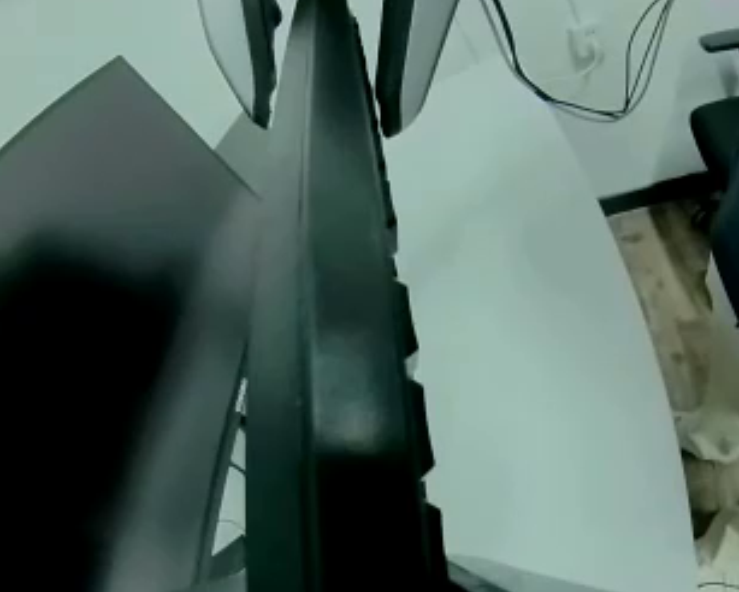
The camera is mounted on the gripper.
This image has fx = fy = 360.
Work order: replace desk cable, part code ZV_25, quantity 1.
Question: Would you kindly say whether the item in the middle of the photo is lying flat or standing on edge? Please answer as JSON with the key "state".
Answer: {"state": "on edge"}

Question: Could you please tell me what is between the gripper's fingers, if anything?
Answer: The gripper appears to be holding a long black keyboard, seen edge-on.

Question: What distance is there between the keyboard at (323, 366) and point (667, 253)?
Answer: Roughly 178.3 cm

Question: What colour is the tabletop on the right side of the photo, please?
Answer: The tabletop is white.

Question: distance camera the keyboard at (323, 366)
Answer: Roughly 7.5 cm

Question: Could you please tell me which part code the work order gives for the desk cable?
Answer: Part code ZV_25

